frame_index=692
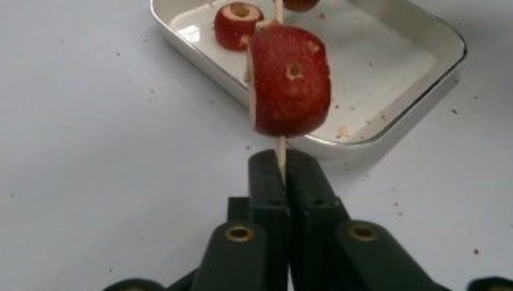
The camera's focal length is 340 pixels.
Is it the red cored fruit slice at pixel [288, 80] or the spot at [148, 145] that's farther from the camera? Probably the spot at [148, 145].
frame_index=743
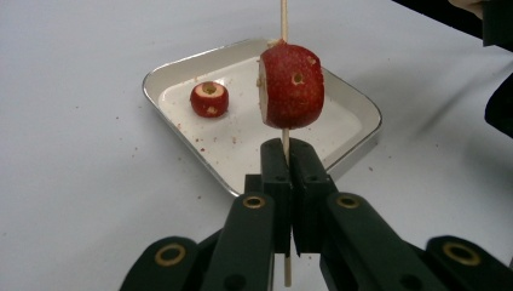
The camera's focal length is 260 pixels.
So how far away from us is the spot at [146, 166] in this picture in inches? About 6.7in from the camera.
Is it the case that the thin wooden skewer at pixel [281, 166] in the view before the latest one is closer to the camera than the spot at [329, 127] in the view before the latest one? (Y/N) Y
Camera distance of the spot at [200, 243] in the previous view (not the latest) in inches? I'd estimate 5.1in.
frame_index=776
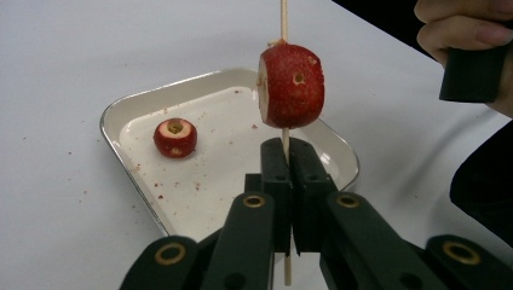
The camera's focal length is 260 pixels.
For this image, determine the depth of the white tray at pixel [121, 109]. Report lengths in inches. It's about 7.5in away.
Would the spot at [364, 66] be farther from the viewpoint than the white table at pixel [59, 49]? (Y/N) Y
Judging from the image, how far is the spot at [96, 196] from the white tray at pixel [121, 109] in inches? Somewhere around 2.6in.
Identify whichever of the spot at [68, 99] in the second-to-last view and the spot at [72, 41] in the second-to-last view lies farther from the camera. The spot at [72, 41] in the second-to-last view is deeper.
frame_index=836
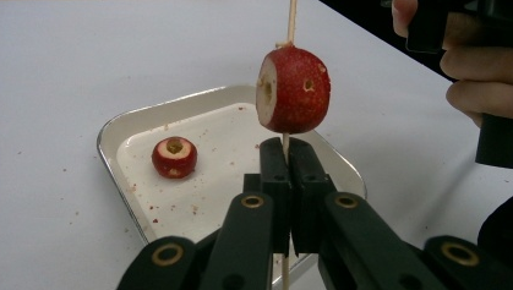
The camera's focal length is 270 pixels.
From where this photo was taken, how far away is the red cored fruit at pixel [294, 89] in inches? Roughly 2.9in from the viewpoint.
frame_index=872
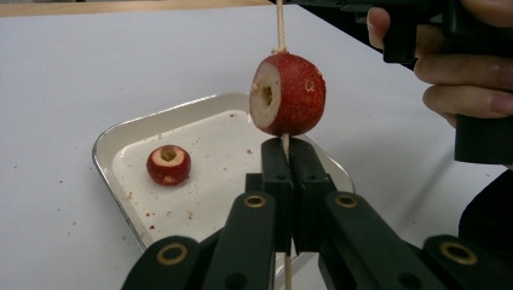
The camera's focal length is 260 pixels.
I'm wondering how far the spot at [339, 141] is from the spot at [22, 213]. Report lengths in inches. Straight line: 9.9in.
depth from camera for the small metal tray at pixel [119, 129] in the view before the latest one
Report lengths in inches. The depth is 7.4in.
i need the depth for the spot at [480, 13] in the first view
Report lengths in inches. The camera is 11.3in from the spot at [480, 13] in the first view.
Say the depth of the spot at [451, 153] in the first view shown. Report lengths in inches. Somewhere near 7.1in.
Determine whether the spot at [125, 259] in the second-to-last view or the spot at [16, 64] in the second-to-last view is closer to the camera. The spot at [125, 259] in the second-to-last view.
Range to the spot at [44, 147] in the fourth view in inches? The spot at [44, 147] in the fourth view sits about 7.0in away.
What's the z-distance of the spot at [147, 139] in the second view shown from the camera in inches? I'd say 7.3in.
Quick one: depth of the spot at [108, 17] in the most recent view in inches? Maybe 13.7in.
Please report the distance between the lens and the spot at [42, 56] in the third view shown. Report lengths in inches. It's roughly 9.2in from the lens.
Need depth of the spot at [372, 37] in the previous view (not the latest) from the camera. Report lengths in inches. That's 18.9in.
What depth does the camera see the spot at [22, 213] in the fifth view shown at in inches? The camera is 6.0in from the spot at [22, 213] in the fifth view shown.
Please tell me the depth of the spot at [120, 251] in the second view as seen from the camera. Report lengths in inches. Somewhere near 5.3in.
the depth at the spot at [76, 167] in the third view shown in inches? It's roughly 6.7in from the lens.
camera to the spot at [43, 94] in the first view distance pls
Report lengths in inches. The spot at [43, 94] in the first view sits about 6.4in away.
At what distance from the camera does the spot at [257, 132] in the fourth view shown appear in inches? Estimated at 9.1in.
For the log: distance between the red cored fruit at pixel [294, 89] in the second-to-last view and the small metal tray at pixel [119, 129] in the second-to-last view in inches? 6.2in
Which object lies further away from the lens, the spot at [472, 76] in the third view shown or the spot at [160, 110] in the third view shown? The spot at [160, 110] in the third view shown is the farther one.
